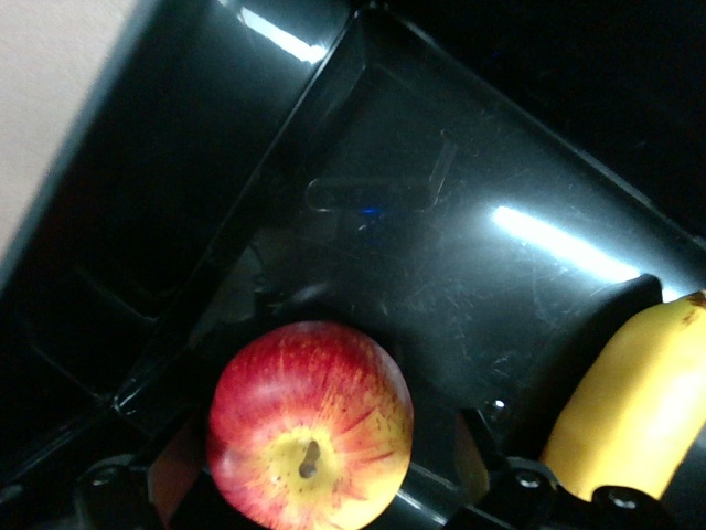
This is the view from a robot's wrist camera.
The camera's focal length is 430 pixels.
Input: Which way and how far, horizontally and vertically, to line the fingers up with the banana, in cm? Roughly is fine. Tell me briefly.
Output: Move 11 centimeters right and 1 centimeter up to align with the banana.
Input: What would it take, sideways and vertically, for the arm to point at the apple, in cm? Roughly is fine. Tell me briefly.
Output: That's 0 centimeters left and 2 centimeters up.
